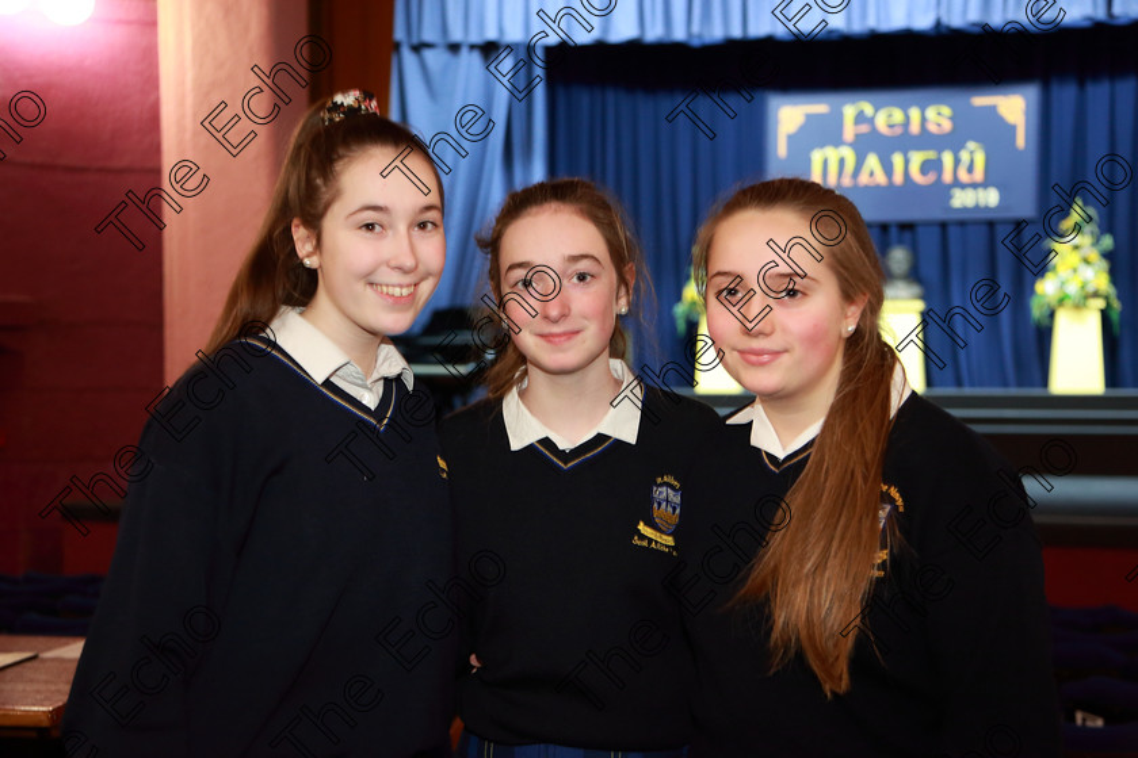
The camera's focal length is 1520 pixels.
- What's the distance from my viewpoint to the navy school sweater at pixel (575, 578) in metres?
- About 2.18 metres.
